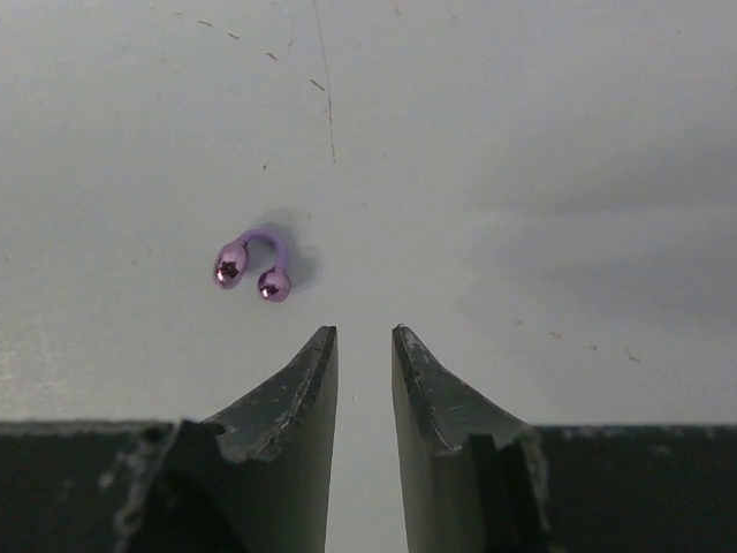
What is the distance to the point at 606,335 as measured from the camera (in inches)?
7.38

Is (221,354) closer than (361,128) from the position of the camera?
No

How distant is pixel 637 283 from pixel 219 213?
15.9 cm

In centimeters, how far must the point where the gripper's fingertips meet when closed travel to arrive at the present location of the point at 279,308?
5.6

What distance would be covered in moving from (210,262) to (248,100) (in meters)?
0.06

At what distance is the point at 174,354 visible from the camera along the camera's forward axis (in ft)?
0.66

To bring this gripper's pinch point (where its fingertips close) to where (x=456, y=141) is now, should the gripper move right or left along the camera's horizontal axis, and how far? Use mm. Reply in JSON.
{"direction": "right", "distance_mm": 33}

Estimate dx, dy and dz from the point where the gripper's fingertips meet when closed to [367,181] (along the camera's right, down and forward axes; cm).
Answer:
(0.1, -5.3, 3.3)

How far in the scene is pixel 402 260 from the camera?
18.7cm

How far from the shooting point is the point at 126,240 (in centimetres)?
19.3

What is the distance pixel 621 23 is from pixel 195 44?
14.8cm

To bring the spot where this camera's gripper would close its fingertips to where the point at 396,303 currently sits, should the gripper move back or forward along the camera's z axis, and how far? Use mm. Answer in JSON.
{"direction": "forward", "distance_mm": 41}

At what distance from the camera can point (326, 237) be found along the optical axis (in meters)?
0.19

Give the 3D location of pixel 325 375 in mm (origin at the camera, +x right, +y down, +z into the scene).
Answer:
(-9, 21, 104)

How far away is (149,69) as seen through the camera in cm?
18.0

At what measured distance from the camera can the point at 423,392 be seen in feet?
0.30

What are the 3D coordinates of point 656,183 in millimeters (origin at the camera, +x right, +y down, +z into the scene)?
(102, -33, 175)

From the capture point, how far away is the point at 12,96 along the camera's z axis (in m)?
0.18

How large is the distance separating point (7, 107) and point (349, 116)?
0.13 m

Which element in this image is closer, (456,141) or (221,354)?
(456,141)

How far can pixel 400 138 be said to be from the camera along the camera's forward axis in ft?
0.59

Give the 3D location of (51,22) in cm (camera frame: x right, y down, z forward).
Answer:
(-11.6, -9.3, 17.9)

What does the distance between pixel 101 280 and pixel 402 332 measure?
133 mm

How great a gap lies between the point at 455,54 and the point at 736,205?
0.371ft
